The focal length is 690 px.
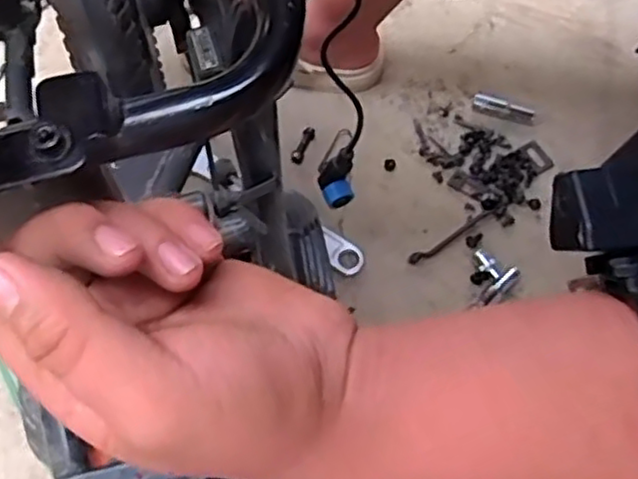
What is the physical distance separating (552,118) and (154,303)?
0.784m

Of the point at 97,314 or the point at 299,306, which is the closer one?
the point at 97,314

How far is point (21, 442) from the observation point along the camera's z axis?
0.764 metres

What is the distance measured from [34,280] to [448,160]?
764 mm

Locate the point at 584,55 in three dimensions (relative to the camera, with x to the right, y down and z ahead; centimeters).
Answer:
(35.1, -24.7, 95.0)

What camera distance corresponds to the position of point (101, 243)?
0.659ft

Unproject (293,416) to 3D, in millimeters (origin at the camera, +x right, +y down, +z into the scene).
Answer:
(-8, 51, 199)

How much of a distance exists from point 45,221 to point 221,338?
0.065 metres

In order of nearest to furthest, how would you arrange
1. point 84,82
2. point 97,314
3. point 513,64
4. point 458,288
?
point 97,314, point 84,82, point 458,288, point 513,64

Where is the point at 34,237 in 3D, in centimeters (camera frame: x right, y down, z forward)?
(-8.8, -0.1, 20.5)

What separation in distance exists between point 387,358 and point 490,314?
43 mm

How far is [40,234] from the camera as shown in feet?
0.667

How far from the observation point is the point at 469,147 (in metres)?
0.897

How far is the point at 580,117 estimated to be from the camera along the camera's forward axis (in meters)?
0.907

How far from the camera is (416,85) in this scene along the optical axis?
3.047 feet

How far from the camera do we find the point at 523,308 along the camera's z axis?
0.809ft

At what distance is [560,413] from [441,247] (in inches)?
25.31

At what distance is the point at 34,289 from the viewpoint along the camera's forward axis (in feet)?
0.577

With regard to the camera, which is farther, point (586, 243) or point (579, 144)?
point (579, 144)

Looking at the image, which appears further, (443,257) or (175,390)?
(443,257)

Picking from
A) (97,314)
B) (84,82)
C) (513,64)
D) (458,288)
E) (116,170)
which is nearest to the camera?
(97,314)

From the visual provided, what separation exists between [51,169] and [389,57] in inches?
31.74

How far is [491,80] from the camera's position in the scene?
0.935m
